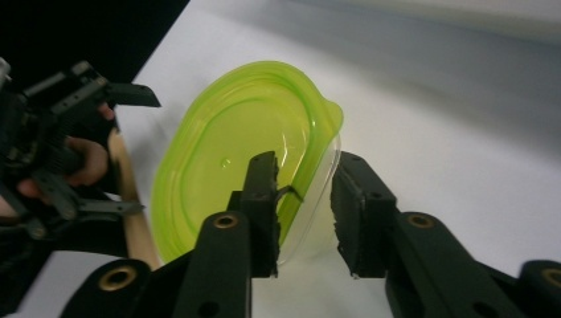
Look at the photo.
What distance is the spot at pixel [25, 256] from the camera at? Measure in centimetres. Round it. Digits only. 35
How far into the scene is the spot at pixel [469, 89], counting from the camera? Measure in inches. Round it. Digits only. 5
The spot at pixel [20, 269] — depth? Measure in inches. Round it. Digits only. 14
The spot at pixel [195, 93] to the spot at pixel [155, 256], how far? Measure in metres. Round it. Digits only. 0.16
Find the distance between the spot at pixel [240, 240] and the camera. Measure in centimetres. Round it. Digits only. 6
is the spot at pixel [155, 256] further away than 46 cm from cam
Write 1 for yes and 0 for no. 0
